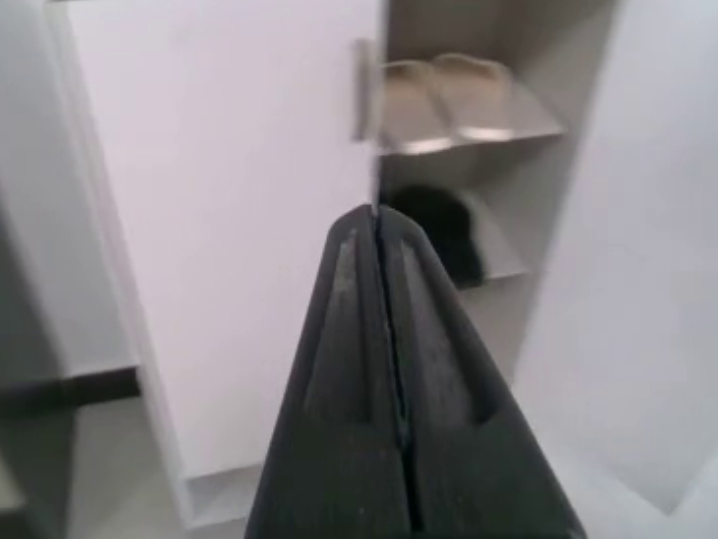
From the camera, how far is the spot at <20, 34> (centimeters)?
Approximately 66.8 centimeters.
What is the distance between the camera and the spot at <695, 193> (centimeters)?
Approximately 57.9 centimeters.
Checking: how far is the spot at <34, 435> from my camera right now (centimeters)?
Approximately 80.2 centimeters.
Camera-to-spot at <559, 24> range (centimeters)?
Approximately 65.8 centimeters.
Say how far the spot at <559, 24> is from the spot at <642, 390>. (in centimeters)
Approximately 39.1 centimeters.
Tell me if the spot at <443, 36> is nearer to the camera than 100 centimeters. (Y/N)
Y.
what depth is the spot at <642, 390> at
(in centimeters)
Approximately 71.9 centimeters.
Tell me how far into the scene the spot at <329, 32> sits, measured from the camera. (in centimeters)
Approximately 48.5 centimeters.
